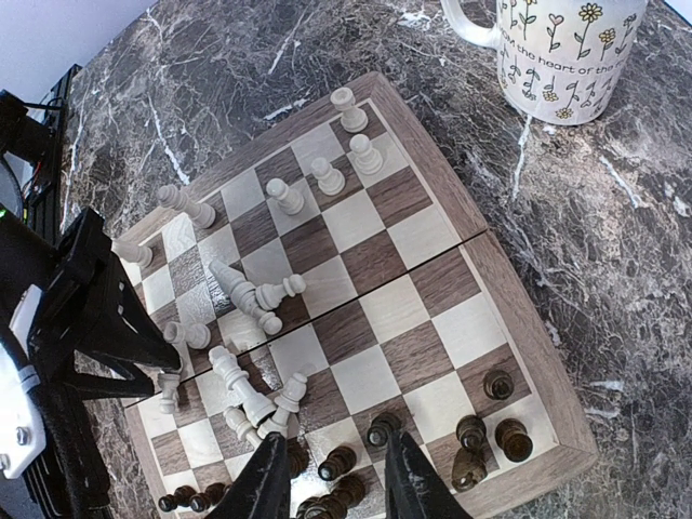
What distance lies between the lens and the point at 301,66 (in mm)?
301

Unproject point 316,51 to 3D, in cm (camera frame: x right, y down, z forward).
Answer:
(-1.8, -19.0, 30.0)

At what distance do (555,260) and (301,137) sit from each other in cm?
18.4

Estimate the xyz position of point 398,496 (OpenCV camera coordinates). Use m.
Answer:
(0.015, 0.057, 0.076)

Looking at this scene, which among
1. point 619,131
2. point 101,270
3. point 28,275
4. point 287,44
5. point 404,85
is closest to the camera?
point 28,275

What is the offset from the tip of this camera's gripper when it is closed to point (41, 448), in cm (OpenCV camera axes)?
(-10.1, 1.2, -0.6)

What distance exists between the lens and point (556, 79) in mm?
169

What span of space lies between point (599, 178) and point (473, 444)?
0.183 m

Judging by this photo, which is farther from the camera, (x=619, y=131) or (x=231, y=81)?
(x=231, y=81)

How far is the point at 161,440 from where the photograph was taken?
8.83 inches

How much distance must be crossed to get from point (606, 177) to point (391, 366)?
0.604 feet

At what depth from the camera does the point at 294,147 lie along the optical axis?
247 millimetres

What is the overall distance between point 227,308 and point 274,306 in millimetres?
40

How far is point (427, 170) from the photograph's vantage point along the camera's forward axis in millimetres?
210

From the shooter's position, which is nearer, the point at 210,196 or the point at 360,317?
the point at 360,317

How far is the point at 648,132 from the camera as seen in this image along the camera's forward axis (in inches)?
7.41

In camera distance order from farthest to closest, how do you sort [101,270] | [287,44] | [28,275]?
[287,44] > [101,270] > [28,275]

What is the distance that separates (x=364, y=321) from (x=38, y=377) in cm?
15.9

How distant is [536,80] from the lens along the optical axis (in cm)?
18.0

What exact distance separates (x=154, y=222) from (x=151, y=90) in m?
0.213

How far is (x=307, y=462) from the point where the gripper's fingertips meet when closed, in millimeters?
116

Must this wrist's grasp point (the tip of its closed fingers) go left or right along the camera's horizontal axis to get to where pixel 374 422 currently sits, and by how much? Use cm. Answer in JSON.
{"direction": "right", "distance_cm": 1.9}

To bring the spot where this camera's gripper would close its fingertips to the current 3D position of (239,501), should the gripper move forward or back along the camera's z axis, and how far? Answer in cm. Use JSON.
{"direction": "back", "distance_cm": 3.2}

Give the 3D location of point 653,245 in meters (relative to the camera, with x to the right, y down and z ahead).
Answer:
(0.200, -0.009, 0.174)

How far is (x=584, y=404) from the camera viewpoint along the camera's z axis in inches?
6.69

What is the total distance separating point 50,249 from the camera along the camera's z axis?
0.486ft

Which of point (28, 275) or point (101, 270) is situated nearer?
point (28, 275)
